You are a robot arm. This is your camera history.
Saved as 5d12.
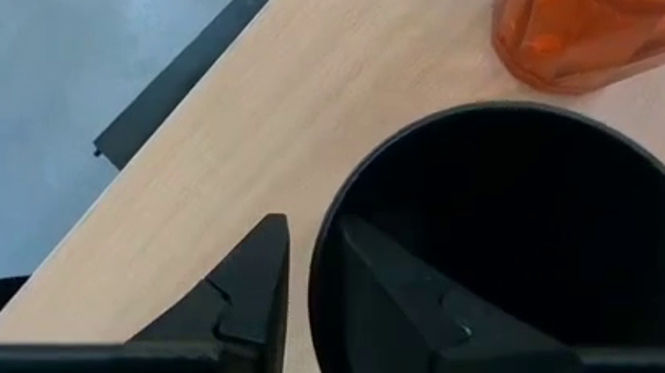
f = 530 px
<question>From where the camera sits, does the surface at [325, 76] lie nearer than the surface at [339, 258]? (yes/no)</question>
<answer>No.</answer>
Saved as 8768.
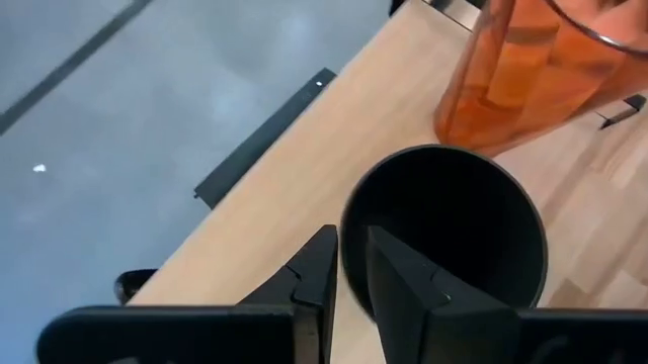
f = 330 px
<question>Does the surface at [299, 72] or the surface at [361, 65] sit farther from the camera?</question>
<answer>The surface at [299, 72].</answer>
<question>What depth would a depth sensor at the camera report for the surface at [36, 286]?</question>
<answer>~114 cm.</answer>
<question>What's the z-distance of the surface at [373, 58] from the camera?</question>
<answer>~29 cm.</answer>
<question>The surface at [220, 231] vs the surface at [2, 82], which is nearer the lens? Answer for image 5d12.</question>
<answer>The surface at [220, 231].</answer>
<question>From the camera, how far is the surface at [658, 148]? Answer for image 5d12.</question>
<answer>~24 cm.</answer>
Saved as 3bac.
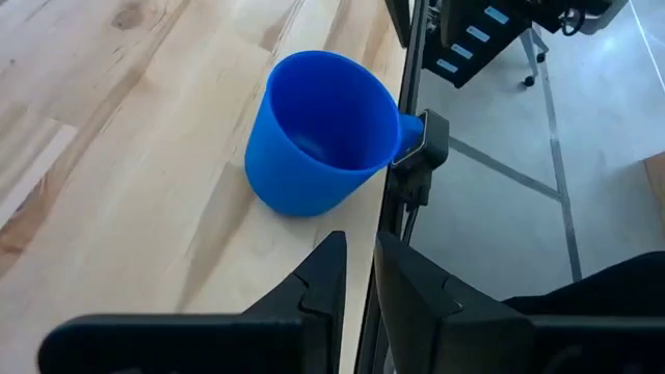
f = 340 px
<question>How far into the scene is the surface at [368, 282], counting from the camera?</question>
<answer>~26 cm.</answer>
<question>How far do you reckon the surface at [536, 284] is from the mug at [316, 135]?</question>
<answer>~158 cm.</answer>
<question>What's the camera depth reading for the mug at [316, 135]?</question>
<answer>~28 cm.</answer>
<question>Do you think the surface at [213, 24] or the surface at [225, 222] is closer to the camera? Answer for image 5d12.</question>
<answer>The surface at [225, 222].</answer>
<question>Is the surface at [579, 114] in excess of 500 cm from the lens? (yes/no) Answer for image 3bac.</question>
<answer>No.</answer>
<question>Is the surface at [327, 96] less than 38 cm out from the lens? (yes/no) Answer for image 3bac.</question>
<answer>Yes.</answer>
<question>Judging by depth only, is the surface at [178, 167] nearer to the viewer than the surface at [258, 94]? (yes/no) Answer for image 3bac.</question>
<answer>Yes.</answer>
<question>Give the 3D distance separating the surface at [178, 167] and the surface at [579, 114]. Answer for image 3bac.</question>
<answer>~284 cm.</answer>
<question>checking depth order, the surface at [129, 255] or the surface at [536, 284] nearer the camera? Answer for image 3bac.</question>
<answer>The surface at [129, 255].</answer>
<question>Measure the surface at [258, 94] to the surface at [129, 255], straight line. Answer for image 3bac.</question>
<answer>~16 cm.</answer>
